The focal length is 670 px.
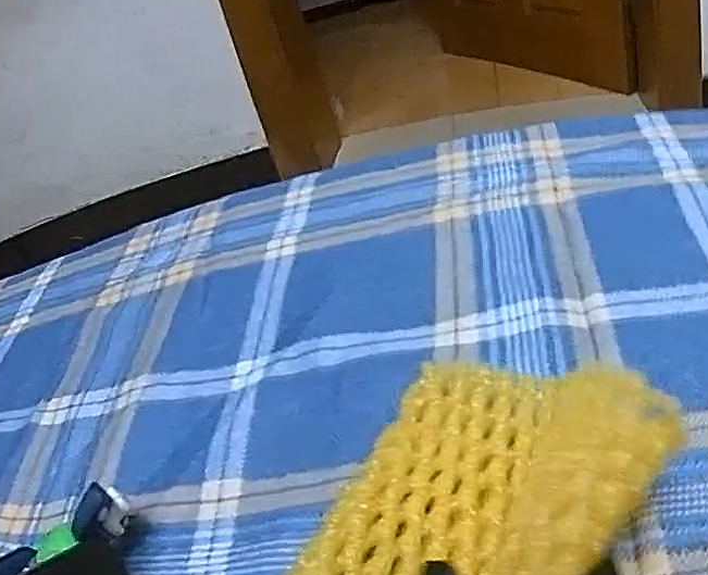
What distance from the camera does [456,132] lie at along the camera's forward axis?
165.2 cm

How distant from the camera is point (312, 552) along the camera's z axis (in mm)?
134

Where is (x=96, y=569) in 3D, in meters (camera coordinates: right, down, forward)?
(-0.065, 0.063, 0.143)

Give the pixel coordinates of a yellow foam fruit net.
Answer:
(504, 464)

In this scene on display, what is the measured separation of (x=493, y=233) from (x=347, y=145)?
1.60 m

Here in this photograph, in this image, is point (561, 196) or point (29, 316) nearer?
point (561, 196)

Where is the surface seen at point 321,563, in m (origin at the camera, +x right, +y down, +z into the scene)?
(-0.008, 0.056, 0.130)

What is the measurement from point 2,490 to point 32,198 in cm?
168.9

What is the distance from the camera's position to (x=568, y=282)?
193mm

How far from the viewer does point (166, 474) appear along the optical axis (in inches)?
7.34

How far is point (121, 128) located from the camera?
1.55m

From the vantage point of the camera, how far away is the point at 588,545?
10.6 centimetres

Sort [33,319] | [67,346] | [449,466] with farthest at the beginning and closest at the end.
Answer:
1. [33,319]
2. [67,346]
3. [449,466]

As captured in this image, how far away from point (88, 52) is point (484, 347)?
1.53 meters

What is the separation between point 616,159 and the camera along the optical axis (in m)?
0.24

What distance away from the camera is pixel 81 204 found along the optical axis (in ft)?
5.55

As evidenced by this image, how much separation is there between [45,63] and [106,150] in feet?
0.93

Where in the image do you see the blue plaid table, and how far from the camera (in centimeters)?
(406, 269), 22.4 centimeters

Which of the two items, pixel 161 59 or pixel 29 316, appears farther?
pixel 161 59
